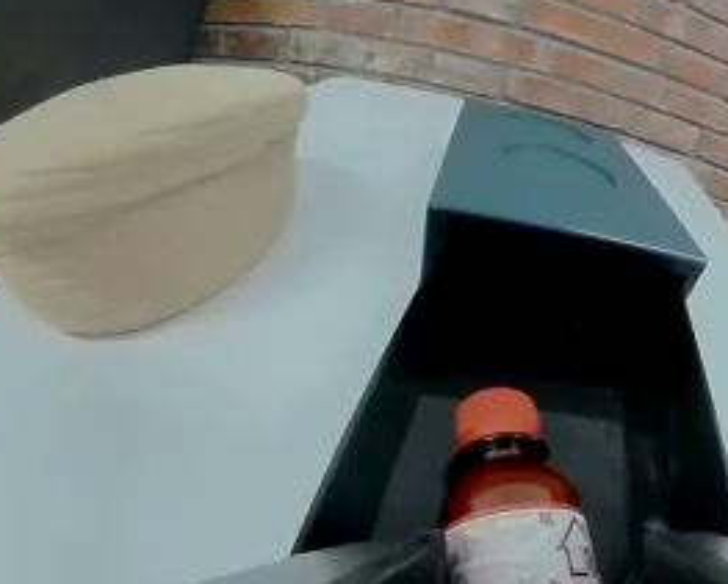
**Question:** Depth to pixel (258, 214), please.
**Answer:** 26 centimeters.

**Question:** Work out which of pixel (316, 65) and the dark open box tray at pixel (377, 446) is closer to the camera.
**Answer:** The dark open box tray at pixel (377, 446).

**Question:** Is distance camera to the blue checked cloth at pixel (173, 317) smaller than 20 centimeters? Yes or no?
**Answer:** No blue checked cloth visible.

